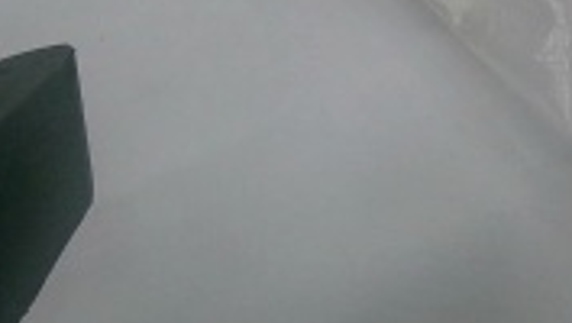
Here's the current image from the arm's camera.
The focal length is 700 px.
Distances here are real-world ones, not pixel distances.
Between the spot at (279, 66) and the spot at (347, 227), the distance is 47 mm.
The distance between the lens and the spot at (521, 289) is 125 mm.
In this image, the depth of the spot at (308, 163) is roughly 147 mm.
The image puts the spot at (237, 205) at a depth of 144 mm.
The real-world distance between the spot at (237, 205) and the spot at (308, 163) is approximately 17 mm.
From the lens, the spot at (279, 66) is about 165 mm away.
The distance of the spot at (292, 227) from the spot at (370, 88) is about 39 mm.
